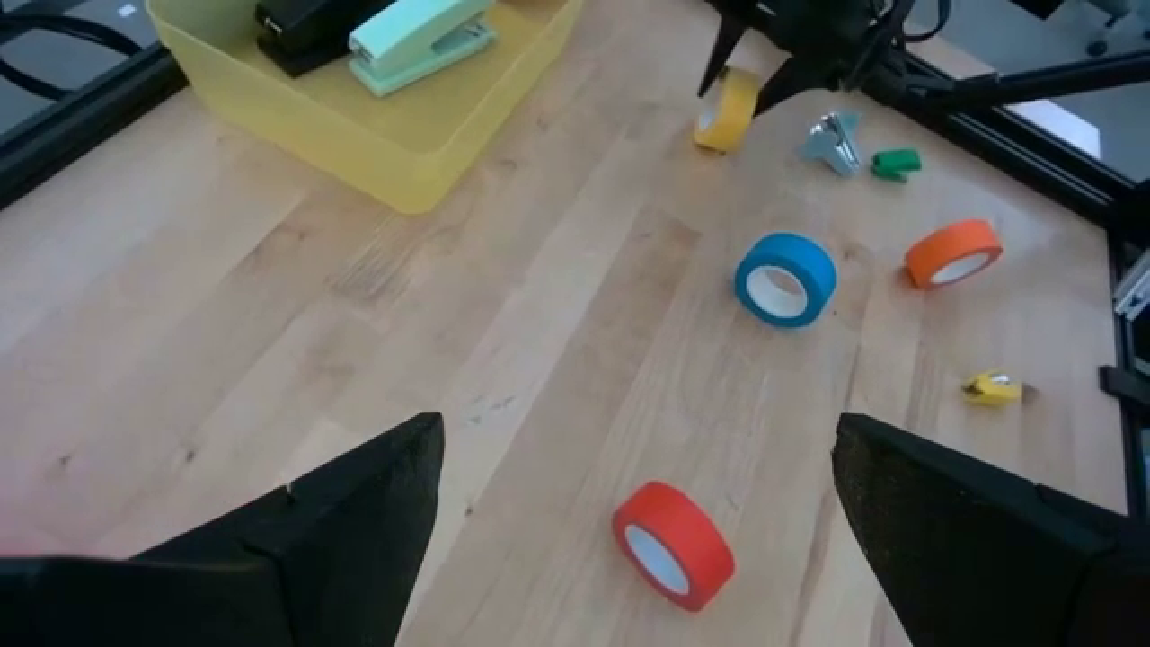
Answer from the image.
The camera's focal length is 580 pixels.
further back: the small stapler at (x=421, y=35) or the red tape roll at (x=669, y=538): the small stapler
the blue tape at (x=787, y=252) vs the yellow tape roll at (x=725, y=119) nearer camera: the blue tape
